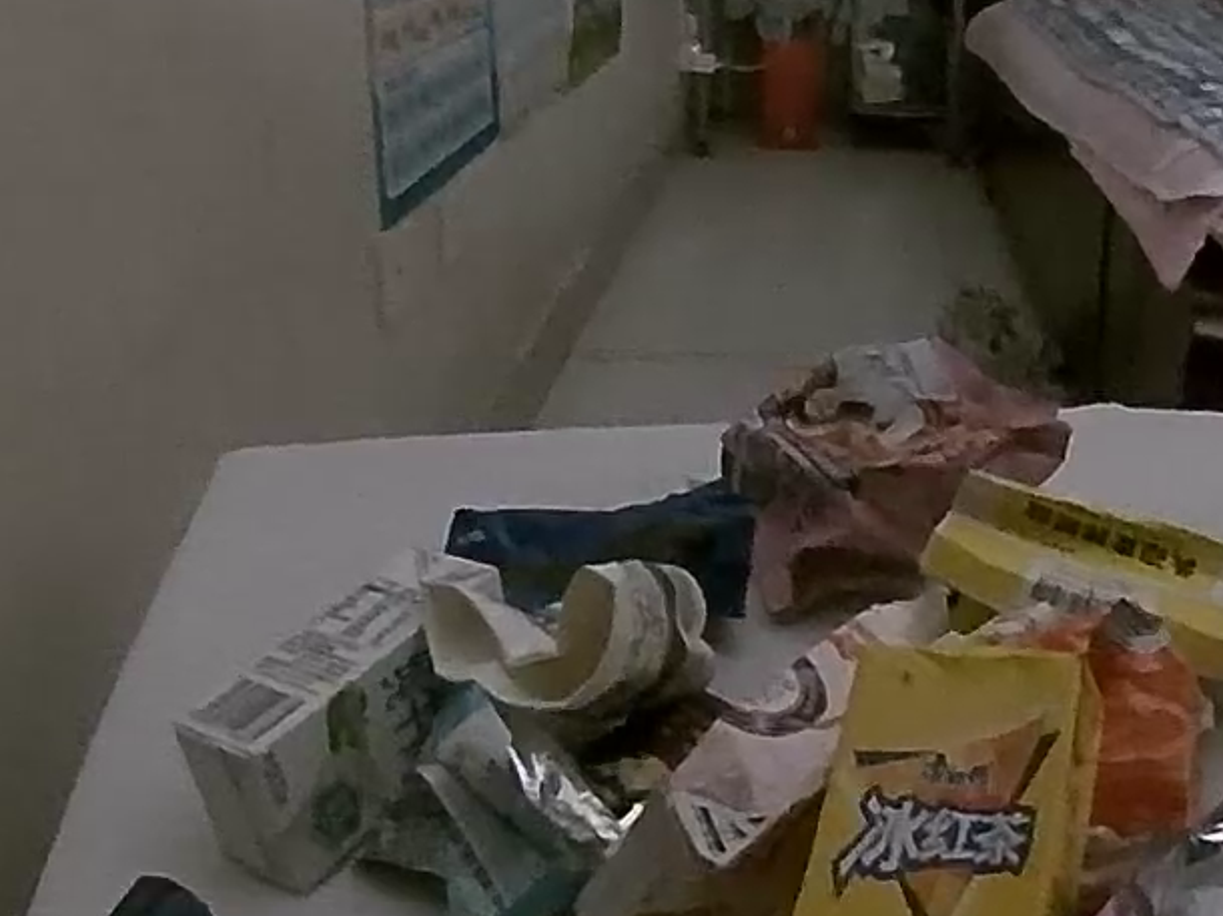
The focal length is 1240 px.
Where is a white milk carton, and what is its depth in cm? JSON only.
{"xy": [303, 738], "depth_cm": 32.5}
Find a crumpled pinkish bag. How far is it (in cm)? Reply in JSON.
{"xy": [885, 458], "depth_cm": 44.9}
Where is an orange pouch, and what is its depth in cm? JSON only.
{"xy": [1145, 738], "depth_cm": 32.9}
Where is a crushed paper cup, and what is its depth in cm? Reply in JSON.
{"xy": [574, 618], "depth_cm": 32.9}
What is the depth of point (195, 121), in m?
0.722
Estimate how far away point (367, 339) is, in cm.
106.5
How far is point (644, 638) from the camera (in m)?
0.335
